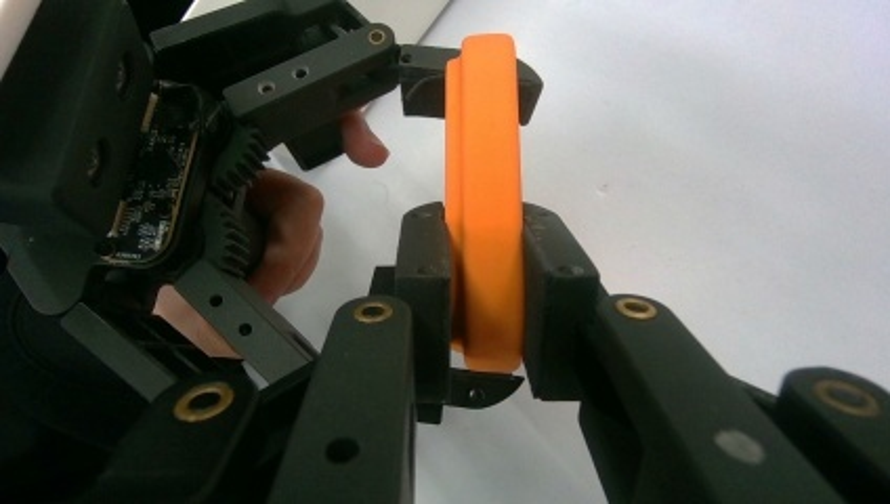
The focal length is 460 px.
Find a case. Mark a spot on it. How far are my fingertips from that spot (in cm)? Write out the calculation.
Where the fingertips would meet: pixel (480, 278), depth ≈ 11.2 cm
Case: pixel (483, 198), depth ≈ 9.7 cm
Ahead = object depth - fingertip depth = 9.7 - 11.2 = -1.5 cm
Right of the fingertips ≈ 0.0 cm
Down from the fingertips ≈ -1.8 cm
Distance = √(ahead² + right² + down²) = √((-1.5)² + 0.0² + (-1.8)²) = 2.3 cm
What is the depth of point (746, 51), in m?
0.221
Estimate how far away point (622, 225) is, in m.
0.231
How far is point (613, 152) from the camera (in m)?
0.242
